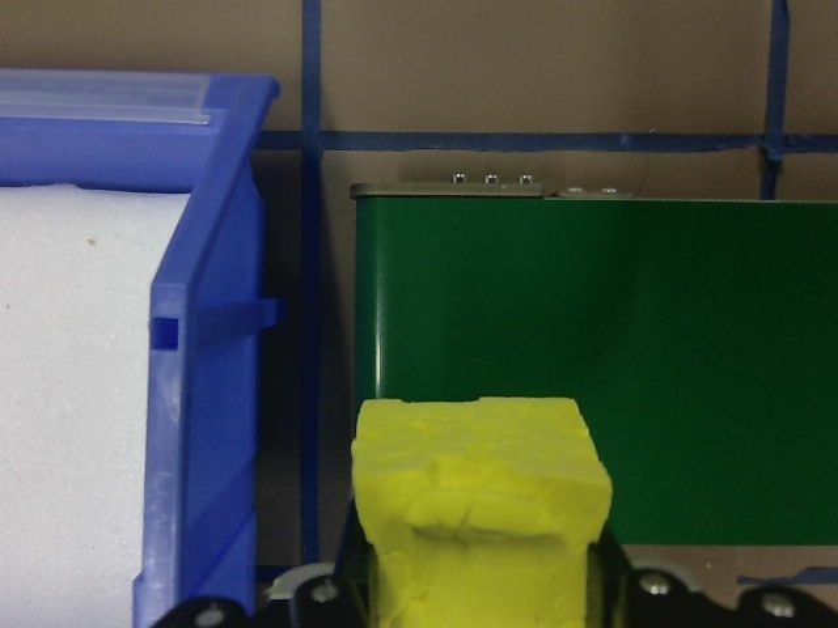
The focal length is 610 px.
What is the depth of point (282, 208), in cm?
30.7
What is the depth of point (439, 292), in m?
0.238
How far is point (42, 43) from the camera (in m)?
0.303
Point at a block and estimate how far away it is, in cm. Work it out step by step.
Pixel: (479, 496)
Edges: (358, 512), (609, 512)
Size in the image = 609 - 358 = 251 px
Real size: about 5.3 cm
Depth = focal length * real size / size in the image = 610 * 5.3 / 251 = 12.9 cm
